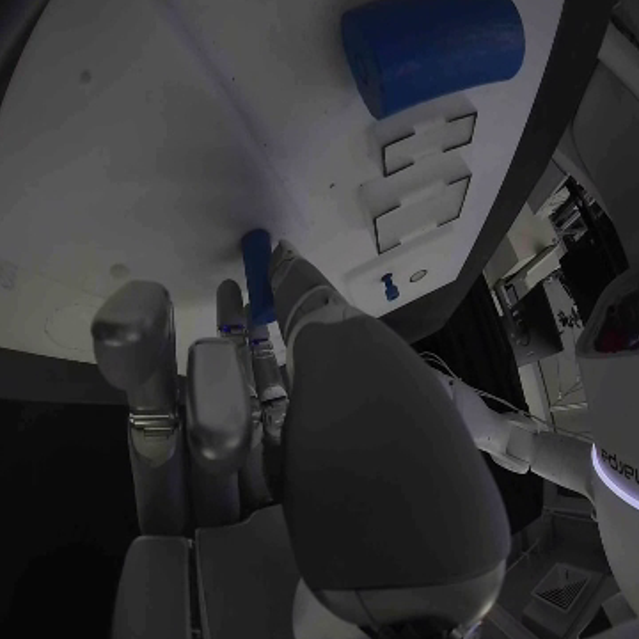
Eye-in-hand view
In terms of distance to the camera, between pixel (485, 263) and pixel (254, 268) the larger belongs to pixel (485, 263).
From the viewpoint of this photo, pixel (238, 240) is 12.2 cm away.
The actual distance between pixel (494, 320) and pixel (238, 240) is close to 150.6 cm.
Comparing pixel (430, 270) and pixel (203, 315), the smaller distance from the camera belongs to pixel (203, 315).
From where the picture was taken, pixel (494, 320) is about 119.0 cm away.
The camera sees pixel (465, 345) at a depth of 121.9 cm.
